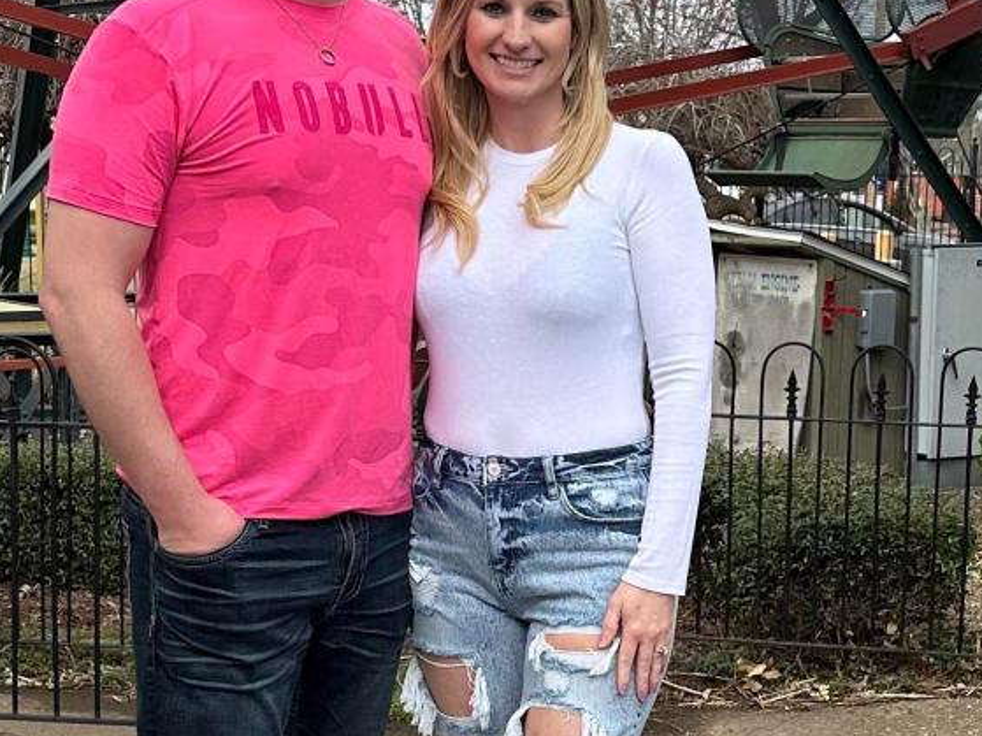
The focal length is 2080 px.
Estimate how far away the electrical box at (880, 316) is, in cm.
1021.1
